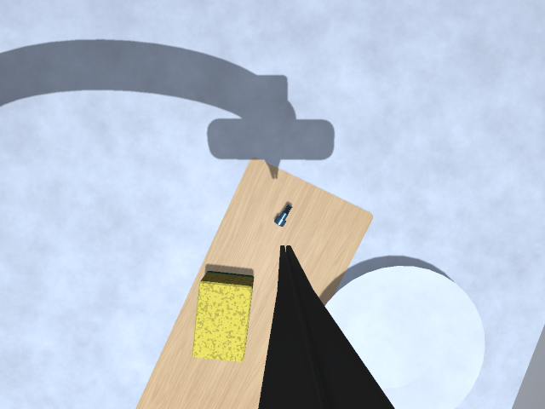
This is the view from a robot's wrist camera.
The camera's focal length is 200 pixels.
viewer distance to the plate located at [413, 335]: 320 mm
the sponge located at [222, 316] observed depth: 276 mm
estimated depth of the spot at [285, 127]: 294 mm
